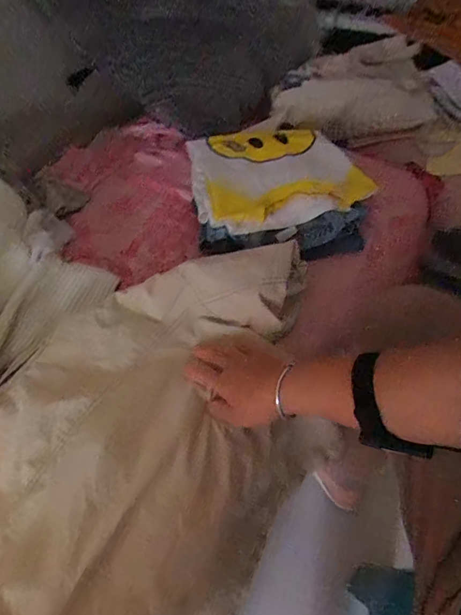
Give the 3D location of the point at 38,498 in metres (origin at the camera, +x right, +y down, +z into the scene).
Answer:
(-0.197, 0.196, 0.437)

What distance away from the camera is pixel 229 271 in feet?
1.862

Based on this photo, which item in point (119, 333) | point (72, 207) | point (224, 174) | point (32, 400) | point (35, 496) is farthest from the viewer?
point (72, 207)

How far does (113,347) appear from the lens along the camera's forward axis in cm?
55.3

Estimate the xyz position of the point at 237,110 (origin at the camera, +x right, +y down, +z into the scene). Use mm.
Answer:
(13, -393, 852)

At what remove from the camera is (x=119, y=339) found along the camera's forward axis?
1.836 ft

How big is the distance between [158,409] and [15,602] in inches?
8.64

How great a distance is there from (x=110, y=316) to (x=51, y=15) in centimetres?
65.6

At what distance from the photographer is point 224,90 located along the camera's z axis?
0.827 meters

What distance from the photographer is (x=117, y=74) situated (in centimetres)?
85.1

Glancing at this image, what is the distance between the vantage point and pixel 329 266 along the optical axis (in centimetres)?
64.8

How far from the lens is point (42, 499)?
17.19 inches

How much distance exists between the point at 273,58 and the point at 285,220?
267 millimetres

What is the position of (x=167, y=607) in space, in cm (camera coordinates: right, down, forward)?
(-6.2, 29.5, 41.9)

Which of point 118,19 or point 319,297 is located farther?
point 118,19

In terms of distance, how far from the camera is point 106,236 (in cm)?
75.9

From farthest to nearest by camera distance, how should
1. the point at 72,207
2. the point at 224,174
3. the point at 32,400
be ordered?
the point at 72,207 > the point at 224,174 > the point at 32,400

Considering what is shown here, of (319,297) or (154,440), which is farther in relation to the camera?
(319,297)

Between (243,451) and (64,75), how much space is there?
850 millimetres

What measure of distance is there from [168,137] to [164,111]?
0.182ft

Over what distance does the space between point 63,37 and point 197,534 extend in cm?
91.8

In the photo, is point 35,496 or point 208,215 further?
point 208,215

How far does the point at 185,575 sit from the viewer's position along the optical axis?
0.436 m
